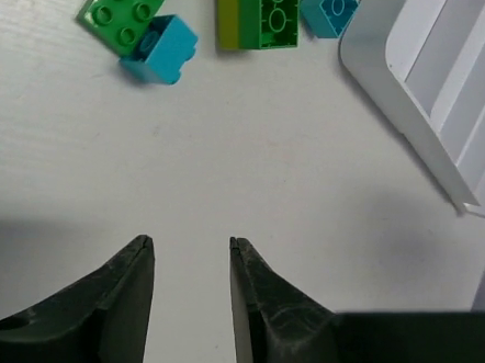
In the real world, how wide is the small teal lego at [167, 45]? Maybe 39mm.
